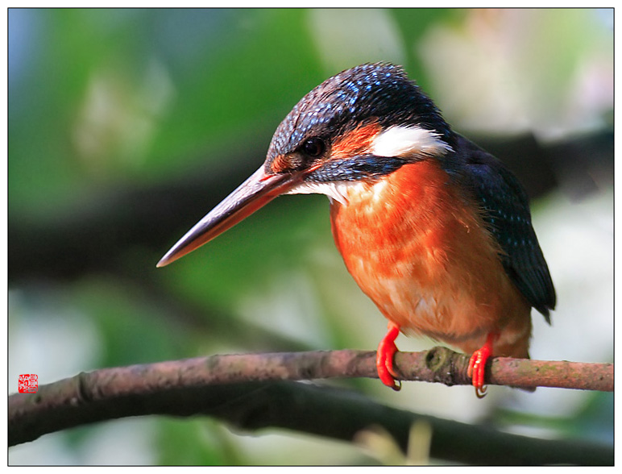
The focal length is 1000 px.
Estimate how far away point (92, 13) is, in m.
0.331
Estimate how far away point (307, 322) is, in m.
0.347
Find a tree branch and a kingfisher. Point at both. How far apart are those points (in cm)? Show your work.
Tree branch: pixel (255, 367), depth ≈ 29.9 cm
Kingfisher: pixel (405, 217), depth ≈ 29.4 cm
Offset across the image ≈ 6.3 cm
Depth offset = 29.9 - 29.4 = 0.5 cm
Straight-line distance = √(offset across the image² + depth offset²) = √(6.3² + 0.5²) = 6.3 cm
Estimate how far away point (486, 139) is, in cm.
33.7
